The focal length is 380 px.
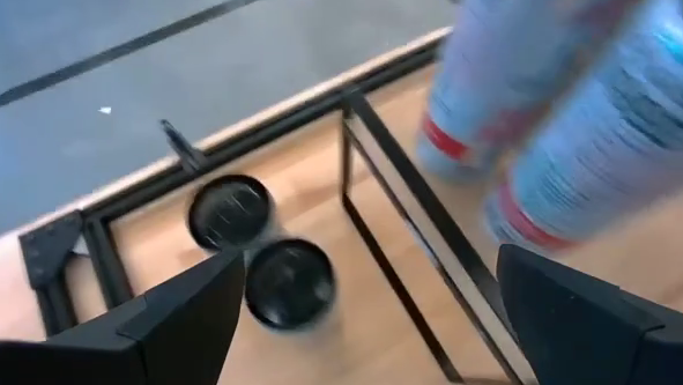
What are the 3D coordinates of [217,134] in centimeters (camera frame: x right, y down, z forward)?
(-14.2, -6.6, 42.7)

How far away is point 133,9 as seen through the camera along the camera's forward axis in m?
1.723

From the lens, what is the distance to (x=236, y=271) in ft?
0.314

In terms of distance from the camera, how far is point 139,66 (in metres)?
1.585

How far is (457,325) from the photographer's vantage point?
1.150ft

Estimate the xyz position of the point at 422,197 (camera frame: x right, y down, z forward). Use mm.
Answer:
(44, 3, 208)

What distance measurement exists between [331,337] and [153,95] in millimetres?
1501

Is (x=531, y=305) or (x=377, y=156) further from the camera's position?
(x=377, y=156)

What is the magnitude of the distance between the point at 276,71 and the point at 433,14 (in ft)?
2.466

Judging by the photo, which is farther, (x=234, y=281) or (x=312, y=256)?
(x=312, y=256)

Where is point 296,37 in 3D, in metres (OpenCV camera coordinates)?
(-0.196, -0.669, 1.627)

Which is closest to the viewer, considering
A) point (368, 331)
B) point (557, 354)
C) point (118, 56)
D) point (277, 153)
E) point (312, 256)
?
point (557, 354)

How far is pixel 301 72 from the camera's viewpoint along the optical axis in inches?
60.85

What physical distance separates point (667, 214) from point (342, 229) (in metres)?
0.337

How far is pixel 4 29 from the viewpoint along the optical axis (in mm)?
1690

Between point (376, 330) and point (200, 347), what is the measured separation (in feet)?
0.965

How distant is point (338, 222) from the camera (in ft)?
1.288

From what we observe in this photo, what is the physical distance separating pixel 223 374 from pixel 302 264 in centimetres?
18.7

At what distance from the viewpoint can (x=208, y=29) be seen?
1661 millimetres

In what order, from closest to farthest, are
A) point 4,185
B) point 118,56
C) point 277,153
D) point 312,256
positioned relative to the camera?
point 312,256, point 277,153, point 4,185, point 118,56

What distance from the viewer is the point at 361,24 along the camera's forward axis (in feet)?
5.437

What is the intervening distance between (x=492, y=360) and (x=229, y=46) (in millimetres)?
1622

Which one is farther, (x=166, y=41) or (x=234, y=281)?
(x=166, y=41)
